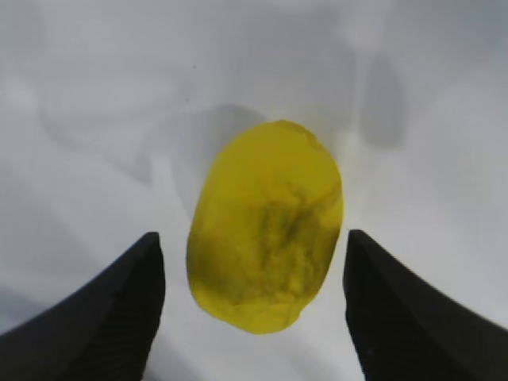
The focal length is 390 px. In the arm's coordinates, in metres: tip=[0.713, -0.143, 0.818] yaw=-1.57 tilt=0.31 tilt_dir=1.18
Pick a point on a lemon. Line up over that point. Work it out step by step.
Lemon: pixel (265, 239)
Spot straight below the gripper: (252, 257)
Error right in the image ~ 0.005 m
Error up in the image ~ 0.011 m
Image right, in the arm's axes = (cos(yaw), sin(yaw)) = (cos(-1.57), sin(-1.57)) = (0.001, -1.000)
Image up, in the arm's axes = (-sin(yaw), cos(yaw)) = (1.000, 0.001)
Move = error right * image right + error up * image up = 0.005 * (0.001, -1.000) + 0.011 * (1.000, 0.001) = (0.011, -0.005) m
Target = tip + move = (0.713, -0.143) + (0.011, -0.005) = (0.724, -0.148) m
Distance to move = sqrt(0.011**2 + (-0.005)**2) = 0.012 m
Already lined up (within 0.02 m)? 0.012 < 0.02, so yes
